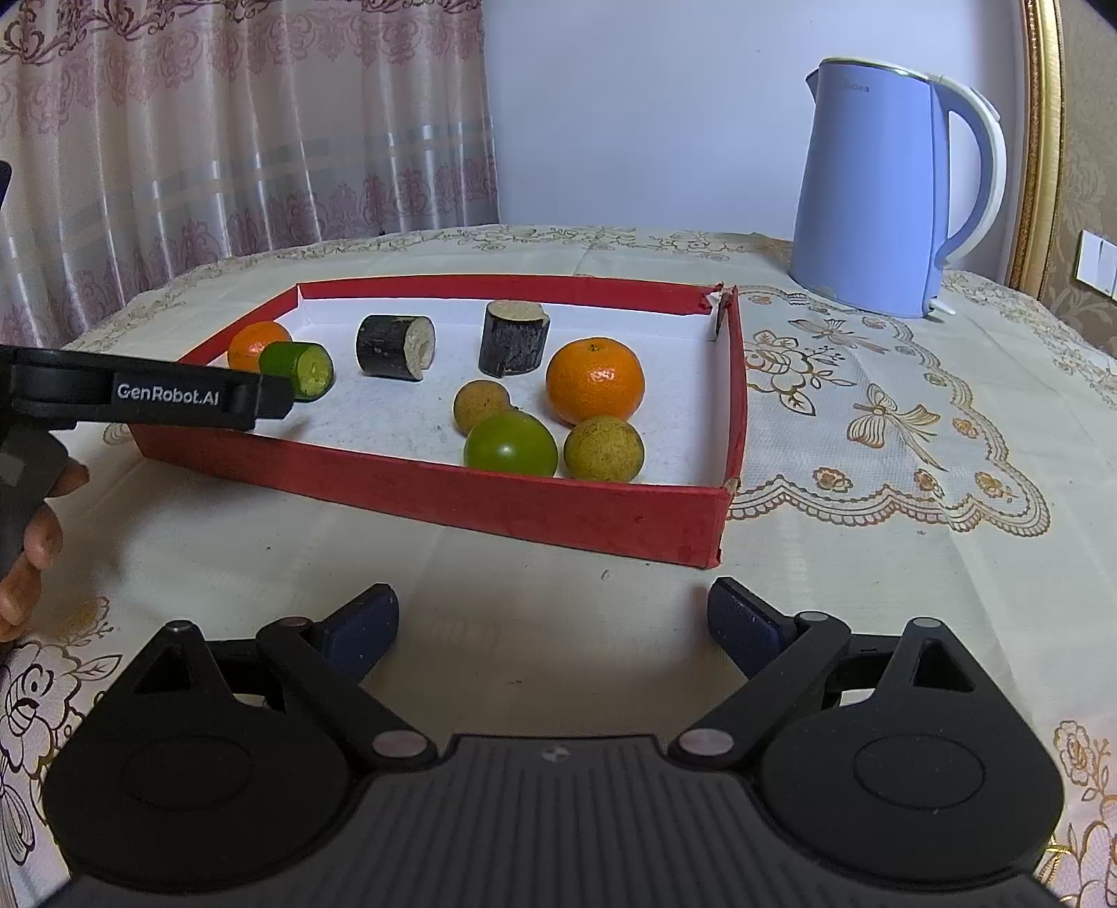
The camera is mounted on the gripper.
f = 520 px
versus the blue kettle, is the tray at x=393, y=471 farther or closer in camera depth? closer
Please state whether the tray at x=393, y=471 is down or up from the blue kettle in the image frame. down
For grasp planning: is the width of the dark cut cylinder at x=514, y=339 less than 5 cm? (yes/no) yes
